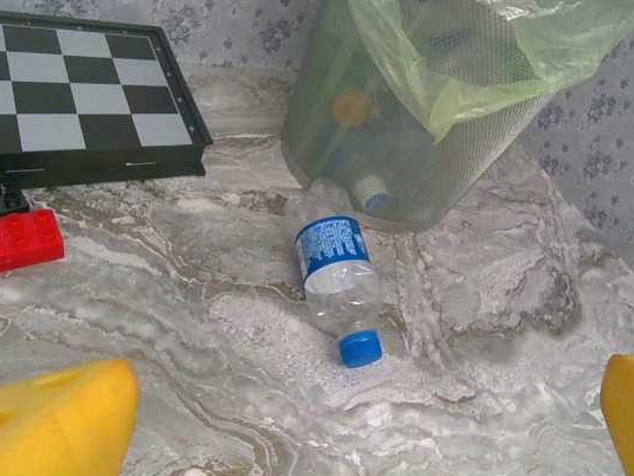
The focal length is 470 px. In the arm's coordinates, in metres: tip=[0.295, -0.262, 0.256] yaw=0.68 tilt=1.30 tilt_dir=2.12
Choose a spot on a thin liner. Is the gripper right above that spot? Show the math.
Thin liner: at (556, 29)
Spot straight below the gripper: below the image
Gap right in the image ≈ 0.122 m
Gap up in the image ≈ 0.248 m
Image right, in the arm's axes = (cos(yaw), sin(yaw)) = (cos(0.68), sin(0.68)) = (0.778, 0.629)
Image up, in the arm's axes = (-sin(yaw), cos(yaw)) = (-0.629, 0.778)
Move = gap right × image right + gap up × image up = 0.122 × (0.778, 0.629) + 0.248 × (-0.629, 0.778) = (-0.061, 0.270) m
New position = tip + move = (0.295, -0.262) + (-0.061, 0.270) = (0.234, 0.008) m
Length of the move = √((-0.061)² + 0.270²) = 0.277 m
Lined up (within 0.02 m)? 0.277 ≥ 0.02, so no
